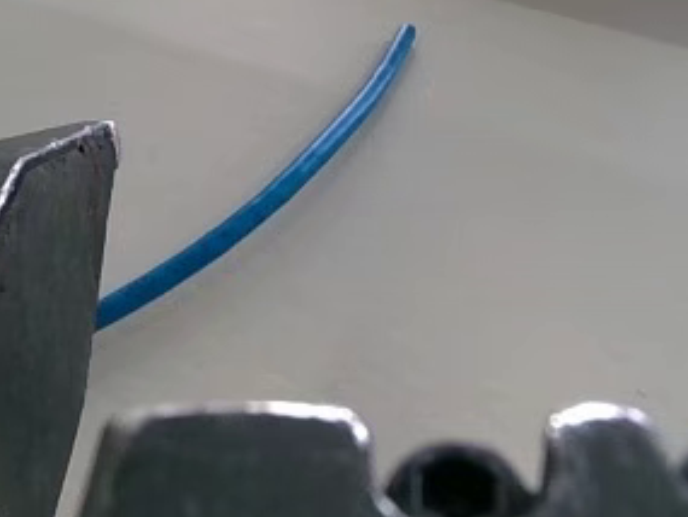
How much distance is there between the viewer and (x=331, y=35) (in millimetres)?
234

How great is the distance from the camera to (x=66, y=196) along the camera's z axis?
0.088m

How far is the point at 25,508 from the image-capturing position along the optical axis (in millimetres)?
72

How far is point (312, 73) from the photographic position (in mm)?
220

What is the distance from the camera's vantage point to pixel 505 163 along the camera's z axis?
8.07 inches

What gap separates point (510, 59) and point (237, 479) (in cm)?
19.9

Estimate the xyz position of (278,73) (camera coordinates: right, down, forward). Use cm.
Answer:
(-1.5, -4.3, 21.9)

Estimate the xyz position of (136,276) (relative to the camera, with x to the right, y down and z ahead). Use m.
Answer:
(-0.036, 0.003, 0.169)

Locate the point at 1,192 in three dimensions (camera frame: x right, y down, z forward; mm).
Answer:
(-27, -5, 75)

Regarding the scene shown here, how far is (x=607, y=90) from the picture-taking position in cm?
23.0

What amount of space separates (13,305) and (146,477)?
0.026 m

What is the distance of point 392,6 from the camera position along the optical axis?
0.246 meters

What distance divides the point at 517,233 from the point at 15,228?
0.424 feet

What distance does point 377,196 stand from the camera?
0.630ft

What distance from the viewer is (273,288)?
171mm
